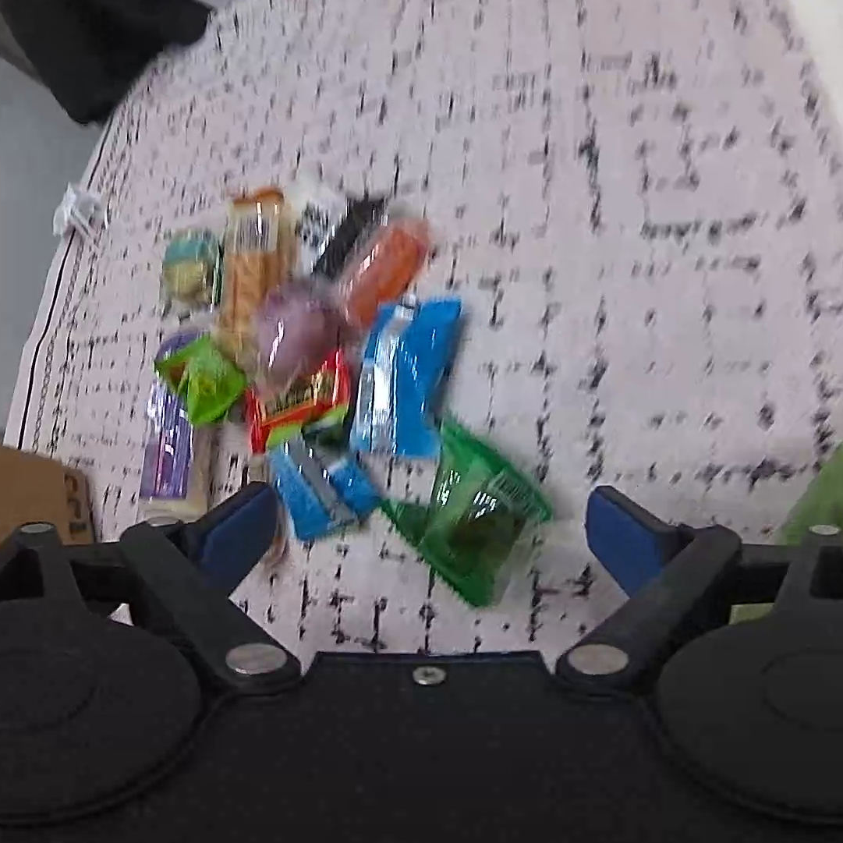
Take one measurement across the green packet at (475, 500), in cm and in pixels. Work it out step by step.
True size ≈ 4.6 cm
Endpoints: (429, 565), (507, 458)
Size in pixels = √((507 − 429)² + (565 − 458)²) = 132 px
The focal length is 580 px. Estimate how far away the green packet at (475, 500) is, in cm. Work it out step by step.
Depth = focal length × true size ÷ size in pixels = 580 × 4.6 ÷ 132 = 20.2 cm
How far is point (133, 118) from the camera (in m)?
0.528
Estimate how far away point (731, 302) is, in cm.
20.0
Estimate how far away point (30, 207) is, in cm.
126.1
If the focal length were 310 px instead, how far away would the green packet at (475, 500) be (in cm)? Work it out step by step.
Depth = focal length × true size ÷ size in pixels = 310 × 4.6 ÷ 132 = 10.8 cm
